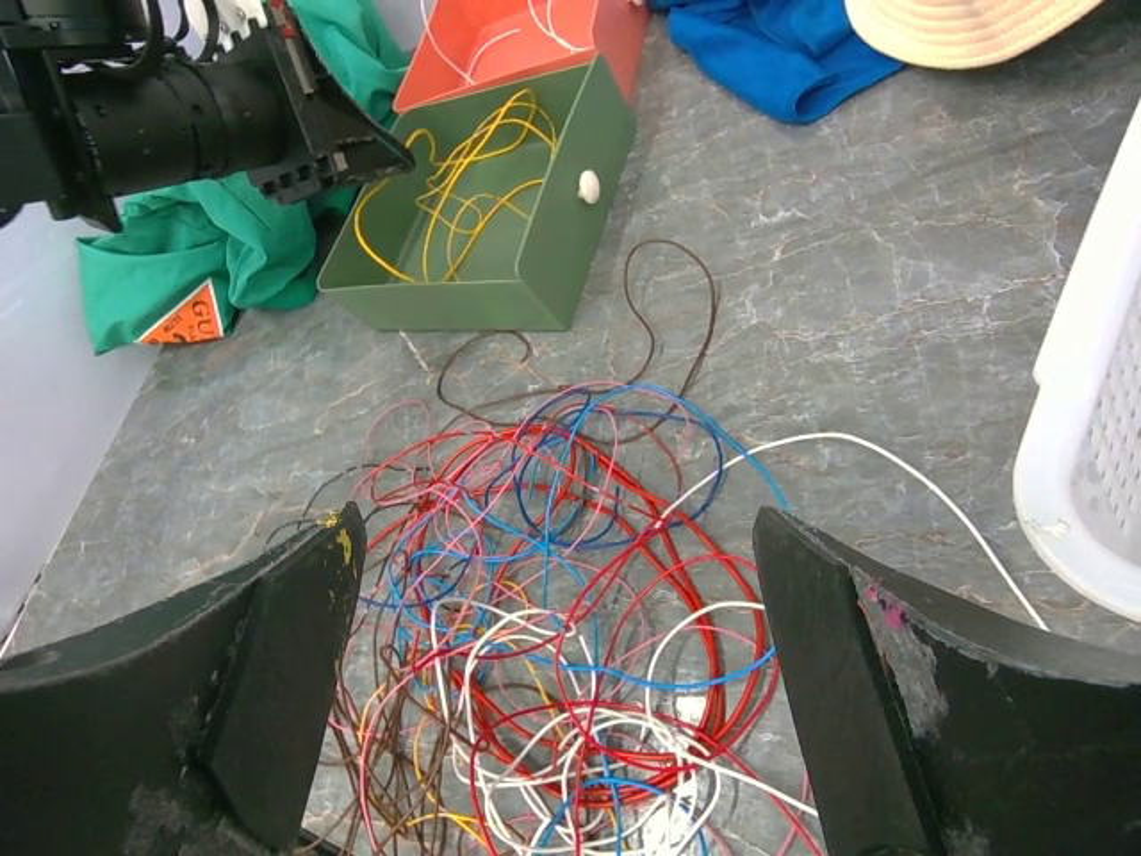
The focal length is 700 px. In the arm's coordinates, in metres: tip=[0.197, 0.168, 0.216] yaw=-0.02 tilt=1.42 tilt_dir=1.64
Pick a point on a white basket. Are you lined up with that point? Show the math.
White basket: pixel (1079, 455)
Where the gripper would land, going straight down: (783, 684)
Offset right in the picture ~ 0.115 m
Offset up in the picture ~ 0.037 m
Picture right, in the arm's axes = (cos(yaw), sin(yaw)) = (cos(-0.02), sin(-0.02)) = (1.000, -0.020)
Picture up, in the arm's axes = (-sin(yaw), cos(yaw)) = (0.020, 1.000)
Move = offset right * picture right + offset up * picture up = 0.115 * (1.000, -0.020) + 0.037 * (0.020, 1.000) = (0.116, 0.035) m
New position = tip + move = (0.197, 0.168) + (0.116, 0.035) = (0.313, 0.203) m
Length of the move = sqrt(0.116**2 + 0.035**2) = 0.121 m
Lined up (within 0.02 m)? 0.121 >= 0.02, so no
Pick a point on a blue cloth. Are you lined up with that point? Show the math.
Blue cloth: pixel (794, 57)
Where the gripper would land, going straight down: (783, 684)
Offset right in the picture ~ 0.072 m
Offset up in the picture ~ 0.380 m
Picture right, in the arm's axes = (cos(yaw), sin(yaw)) = (cos(-0.02), sin(-0.02)) = (1.000, -0.020)
Picture up, in the arm's axes = (-sin(yaw), cos(yaw)) = (0.020, 1.000)
Move = offset right * picture right + offset up * picture up = 0.072 * (1.000, -0.020) + 0.380 * (0.020, 1.000) = (0.080, 0.379) m
New position = tip + move = (0.197, 0.168) + (0.080, 0.379) = (0.277, 0.547) m
Length of the move = sqrt(0.080**2 + 0.379**2) = 0.387 m
Lined up (within 0.02 m)? 0.387 >= 0.02, so no
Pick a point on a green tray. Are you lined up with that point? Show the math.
Green tray: pixel (521, 277)
Where the gripper would land, going straight down: (783, 684)
Offset right in the picture ~ -0.103 m
Offset up in the picture ~ 0.227 m
Picture right, in the arm's axes = (cos(yaw), sin(yaw)) = (cos(-0.02), sin(-0.02)) = (1.000, -0.020)
Picture up, in the arm's axes = (-sin(yaw), cos(yaw)) = (0.020, 1.000)
Move = offset right * picture right + offset up * picture up = -0.103 * (1.000, -0.020) + 0.227 * (0.020, 1.000) = (-0.098, 0.229) m
New position = tip + move = (0.197, 0.168) + (-0.098, 0.229) = (0.099, 0.397) m
Length of the move = sqrt((-0.098)**2 + 0.229**2) = 0.249 m
Lined up (within 0.02 m)? 0.249 >= 0.02, so no
